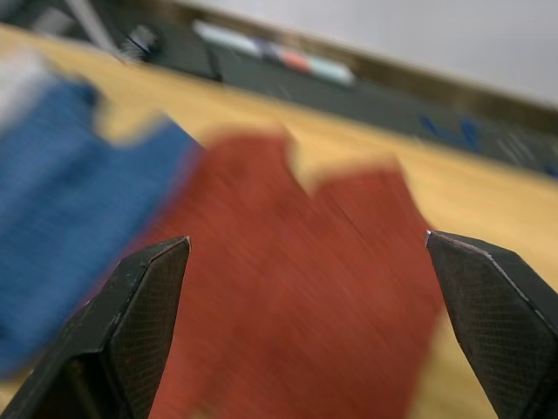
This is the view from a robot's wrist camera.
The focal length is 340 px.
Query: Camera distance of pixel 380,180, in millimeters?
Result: 229 millimeters.
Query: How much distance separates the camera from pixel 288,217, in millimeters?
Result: 219 millimeters.
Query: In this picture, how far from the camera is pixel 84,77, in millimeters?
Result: 287 millimeters.
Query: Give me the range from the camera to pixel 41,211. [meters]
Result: 0.225 meters.
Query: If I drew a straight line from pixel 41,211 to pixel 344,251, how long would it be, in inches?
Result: 7.9 inches.
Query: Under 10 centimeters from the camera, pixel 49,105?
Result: No.
